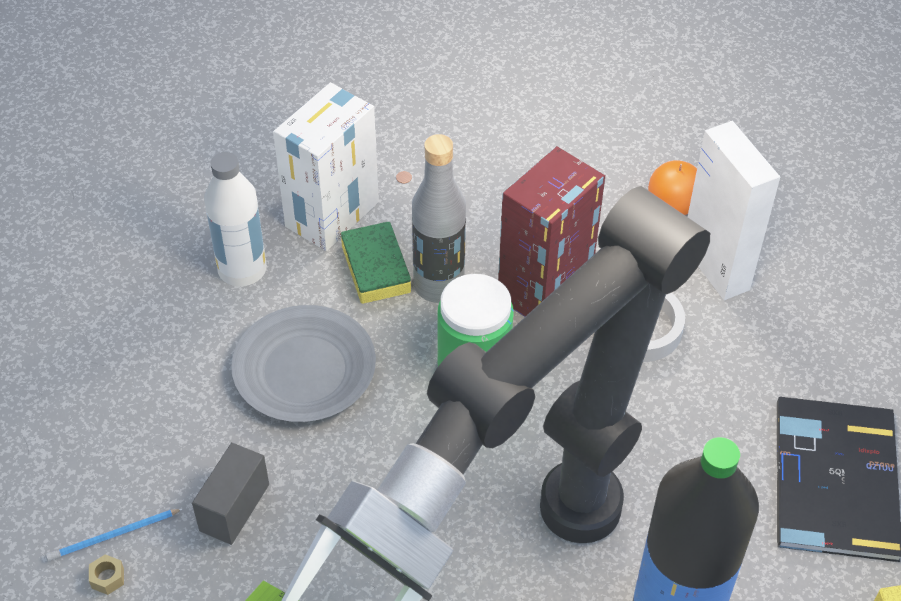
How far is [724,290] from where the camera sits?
1.677 metres

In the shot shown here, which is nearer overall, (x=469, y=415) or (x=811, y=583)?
(x=469, y=415)

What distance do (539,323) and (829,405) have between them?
496 millimetres

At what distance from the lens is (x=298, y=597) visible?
3.898ft

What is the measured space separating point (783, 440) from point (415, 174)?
56.7 centimetres

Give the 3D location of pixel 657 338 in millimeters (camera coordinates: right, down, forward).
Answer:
(237, 43, 1654)

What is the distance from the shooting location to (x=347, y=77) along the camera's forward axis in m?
1.919

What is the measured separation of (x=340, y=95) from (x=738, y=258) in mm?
490

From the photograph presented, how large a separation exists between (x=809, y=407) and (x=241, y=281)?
0.660 m

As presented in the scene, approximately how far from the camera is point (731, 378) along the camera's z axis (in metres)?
1.620

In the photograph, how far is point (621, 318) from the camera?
1.263 metres

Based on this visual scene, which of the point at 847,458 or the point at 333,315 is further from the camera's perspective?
the point at 333,315

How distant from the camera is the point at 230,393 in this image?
160.3 centimetres

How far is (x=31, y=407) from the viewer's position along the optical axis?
159.0 centimetres

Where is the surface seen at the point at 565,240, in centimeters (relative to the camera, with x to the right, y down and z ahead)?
(12.5, -6.5, 157.2)

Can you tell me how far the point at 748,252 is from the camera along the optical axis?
163.3 cm

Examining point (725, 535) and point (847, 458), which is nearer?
point (725, 535)
